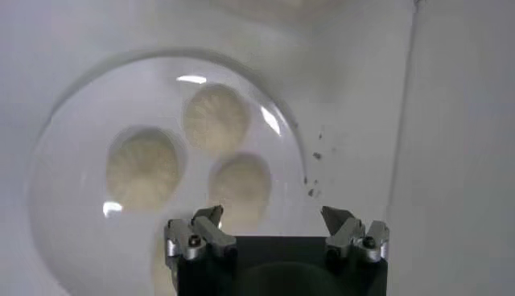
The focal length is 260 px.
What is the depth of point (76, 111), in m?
0.280
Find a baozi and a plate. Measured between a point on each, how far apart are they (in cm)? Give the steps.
Baozi: pixel (216, 118), depth ≈ 33.5 cm
Plate: pixel (88, 104), depth ≈ 28.4 cm
Gap in the image plane ≈ 13.0 cm
Depth gap = 33.5 - 28.4 = 5.1 cm
Distance = sqrt(gap in the image plane^2 + depth gap^2) = sqrt(13.0^2 + 5.1^2) = 14.0 cm
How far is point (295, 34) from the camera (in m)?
0.365
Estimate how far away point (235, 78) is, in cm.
32.8
